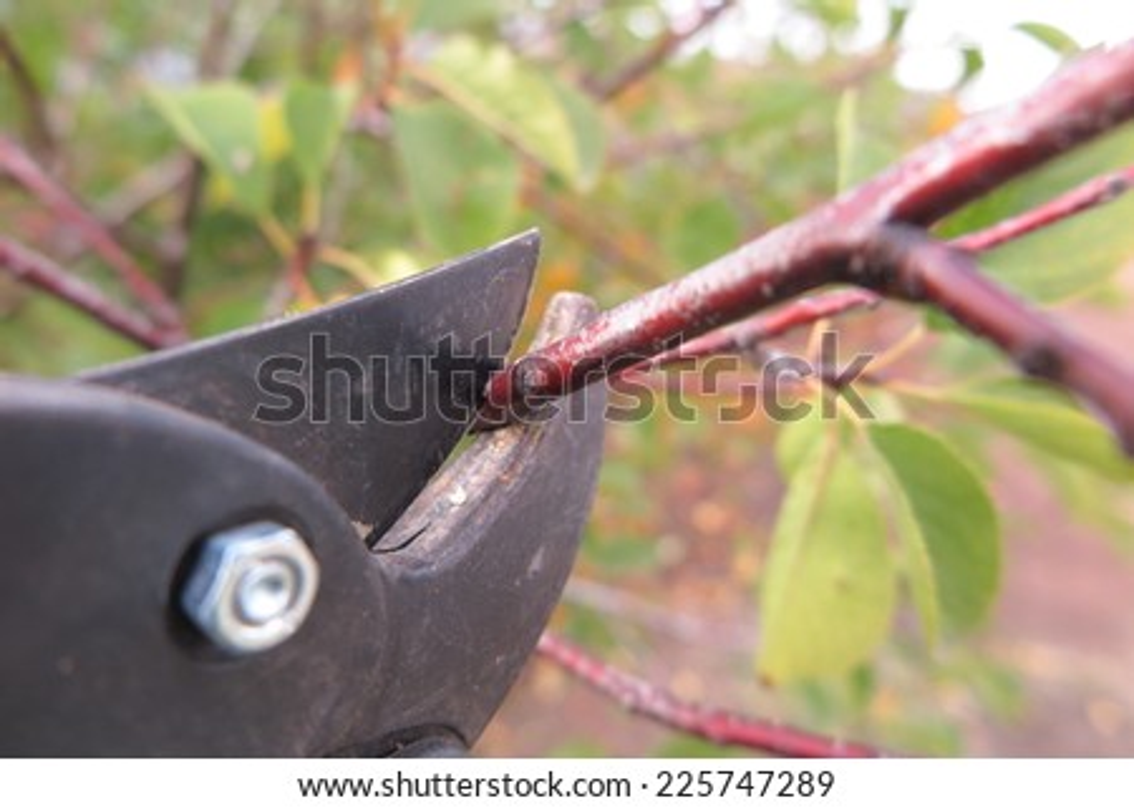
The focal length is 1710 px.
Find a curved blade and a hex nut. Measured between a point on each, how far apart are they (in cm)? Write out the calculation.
Curved blade: at (359, 379), depth ≈ 18.7 cm
Hex nut: at (250, 588), depth ≈ 16.3 cm
Difference in the image plane ≈ 2.2 cm
Depth difference = 18.7 - 16.3 = 2.4 cm
Straight-line distance = √(difference in the image plane² + depth difference²) = √(2.2² + 2.4²) = 3.3 cm
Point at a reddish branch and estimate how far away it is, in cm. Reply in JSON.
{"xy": [696, 714], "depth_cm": 24.0}
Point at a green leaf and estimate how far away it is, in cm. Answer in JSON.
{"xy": [825, 573], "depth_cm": 26.9}
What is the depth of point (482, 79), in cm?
30.1
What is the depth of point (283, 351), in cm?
17.9
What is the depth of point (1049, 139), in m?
0.142
